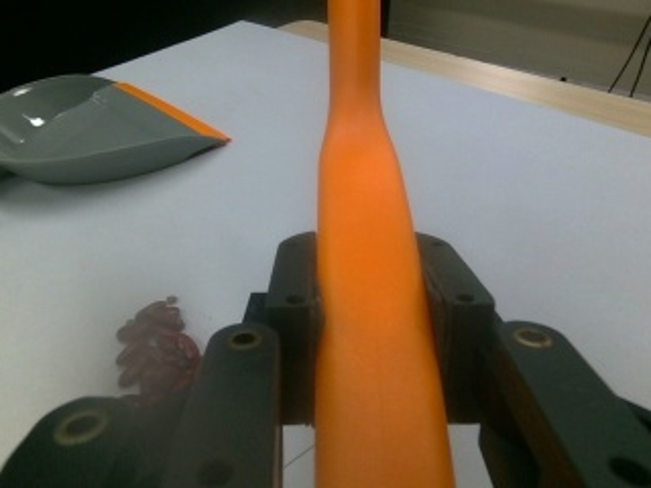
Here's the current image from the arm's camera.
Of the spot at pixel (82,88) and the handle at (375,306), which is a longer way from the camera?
spot at pixel (82,88)
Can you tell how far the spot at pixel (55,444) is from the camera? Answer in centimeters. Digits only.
5
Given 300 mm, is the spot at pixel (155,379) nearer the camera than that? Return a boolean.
True
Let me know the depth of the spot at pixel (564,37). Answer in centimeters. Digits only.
123
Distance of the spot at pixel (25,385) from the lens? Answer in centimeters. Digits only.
19
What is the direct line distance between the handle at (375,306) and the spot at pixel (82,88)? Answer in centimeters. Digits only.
42
